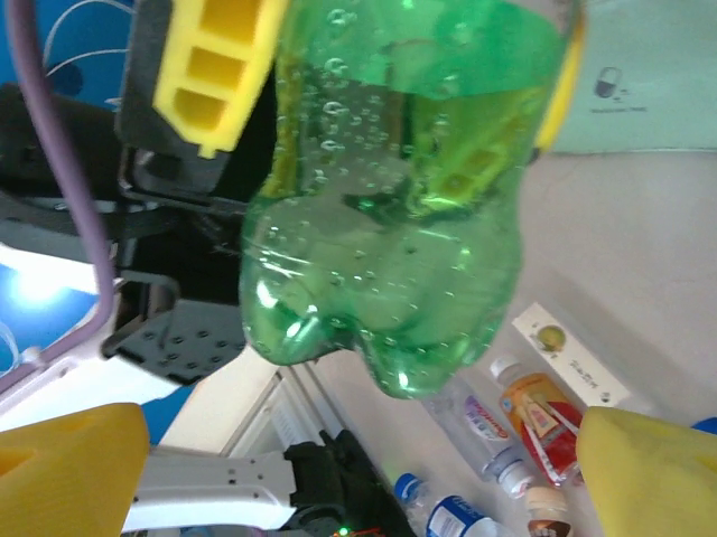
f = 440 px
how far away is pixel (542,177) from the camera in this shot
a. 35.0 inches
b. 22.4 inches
b
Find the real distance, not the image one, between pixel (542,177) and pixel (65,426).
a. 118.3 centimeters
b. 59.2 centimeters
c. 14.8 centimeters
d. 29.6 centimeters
b
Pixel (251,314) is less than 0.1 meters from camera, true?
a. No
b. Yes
b
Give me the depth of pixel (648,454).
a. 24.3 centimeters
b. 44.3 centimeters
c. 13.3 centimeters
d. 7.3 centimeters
d
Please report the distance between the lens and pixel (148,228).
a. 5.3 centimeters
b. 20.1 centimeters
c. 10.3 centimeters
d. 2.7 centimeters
b
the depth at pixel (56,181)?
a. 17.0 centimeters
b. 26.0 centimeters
a
